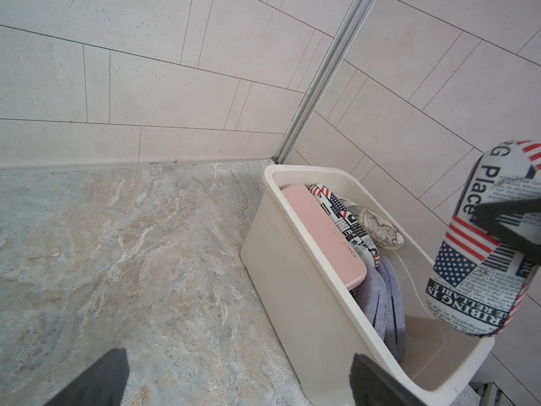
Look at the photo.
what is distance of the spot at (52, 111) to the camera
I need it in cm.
37.2 cm.
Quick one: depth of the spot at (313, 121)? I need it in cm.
75.0 cm.
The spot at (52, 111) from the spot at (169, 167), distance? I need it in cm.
22.0 cm.
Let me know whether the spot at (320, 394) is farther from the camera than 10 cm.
Yes.
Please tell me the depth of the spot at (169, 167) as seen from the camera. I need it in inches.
21.0 in.
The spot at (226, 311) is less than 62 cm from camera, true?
Yes.
